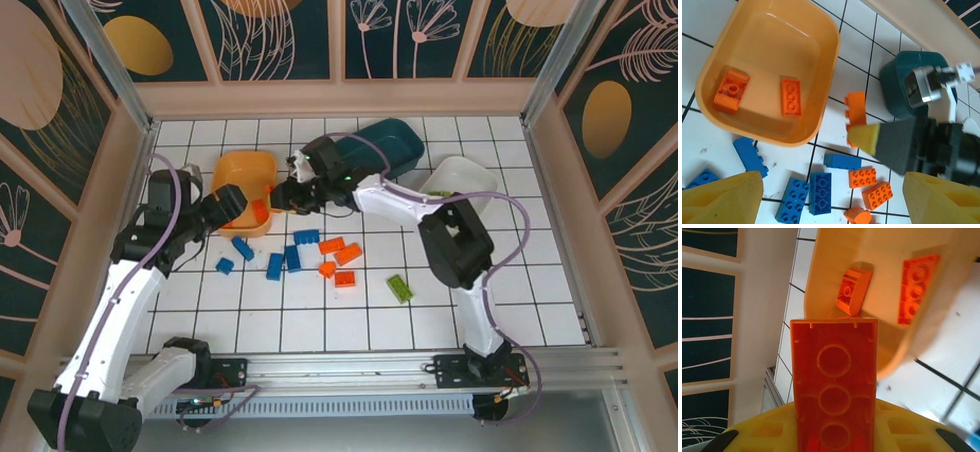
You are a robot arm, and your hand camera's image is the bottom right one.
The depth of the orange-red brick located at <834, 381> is 7.0 centimetres.
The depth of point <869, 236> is 23.4 centimetres.
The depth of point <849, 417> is 7.1 centimetres.
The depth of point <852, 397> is 6.9 centimetres.
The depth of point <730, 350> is 51.2 centimetres.
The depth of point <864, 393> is 6.9 centimetres.
